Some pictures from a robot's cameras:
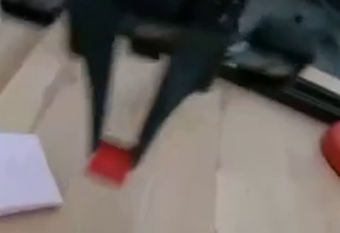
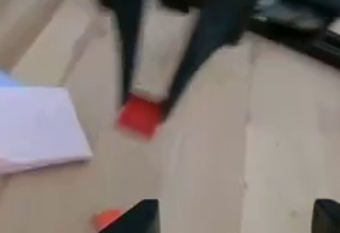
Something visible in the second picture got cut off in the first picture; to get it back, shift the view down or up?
Down.
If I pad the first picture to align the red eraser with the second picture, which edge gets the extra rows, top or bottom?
Bottom.
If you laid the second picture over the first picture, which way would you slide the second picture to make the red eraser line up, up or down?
Down.
